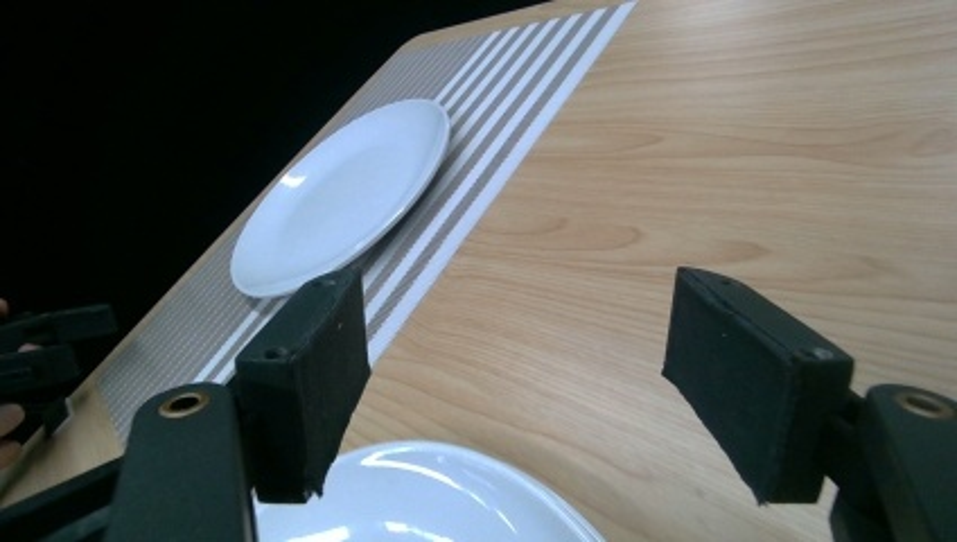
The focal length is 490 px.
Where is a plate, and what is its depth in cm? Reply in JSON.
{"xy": [346, 190], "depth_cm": 40.1}
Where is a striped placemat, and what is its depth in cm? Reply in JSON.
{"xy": [504, 75], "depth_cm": 39.2}
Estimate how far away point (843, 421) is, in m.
0.066
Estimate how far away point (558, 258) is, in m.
0.235
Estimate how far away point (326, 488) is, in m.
0.181
